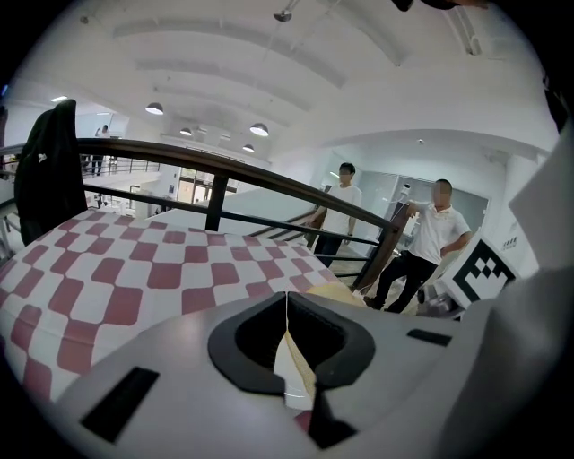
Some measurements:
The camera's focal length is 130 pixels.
- camera range to point (363,172): 3.68m.
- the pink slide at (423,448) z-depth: Not in frame.
- point (372,177) z-depth: 3.40m.
